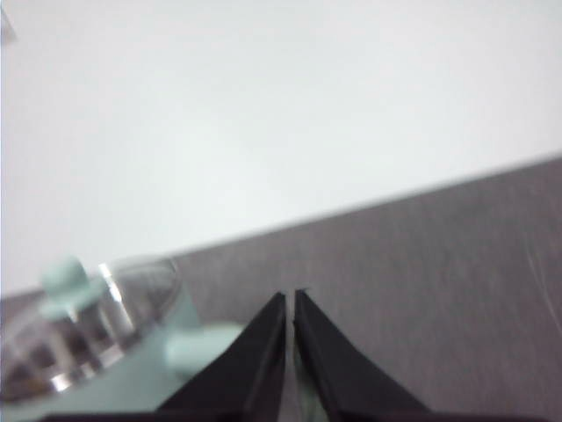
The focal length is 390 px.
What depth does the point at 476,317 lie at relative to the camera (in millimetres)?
389

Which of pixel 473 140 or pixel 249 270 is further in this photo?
pixel 473 140

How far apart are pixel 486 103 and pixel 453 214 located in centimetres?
21.2

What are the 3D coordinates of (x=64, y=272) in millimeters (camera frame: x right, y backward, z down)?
(-166, -295, 47)

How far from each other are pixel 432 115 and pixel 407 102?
0.160 feet

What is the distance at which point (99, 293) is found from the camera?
0.306 meters

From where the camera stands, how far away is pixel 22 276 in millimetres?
915

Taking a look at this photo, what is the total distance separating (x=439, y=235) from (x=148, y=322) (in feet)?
1.405

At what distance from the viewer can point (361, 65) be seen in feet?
2.223

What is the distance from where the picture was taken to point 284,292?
1.804 ft

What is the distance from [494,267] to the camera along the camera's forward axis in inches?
17.89

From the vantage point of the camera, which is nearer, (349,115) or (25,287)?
(349,115)

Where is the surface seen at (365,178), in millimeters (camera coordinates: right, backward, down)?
(146, -744, -60)

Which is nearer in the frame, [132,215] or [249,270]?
[249,270]

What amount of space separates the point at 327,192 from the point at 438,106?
0.806ft

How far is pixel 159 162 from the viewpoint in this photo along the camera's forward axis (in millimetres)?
784

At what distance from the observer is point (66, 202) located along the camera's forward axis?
2.756 feet

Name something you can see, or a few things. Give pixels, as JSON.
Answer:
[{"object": "glass lid", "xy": [97, 308]}]
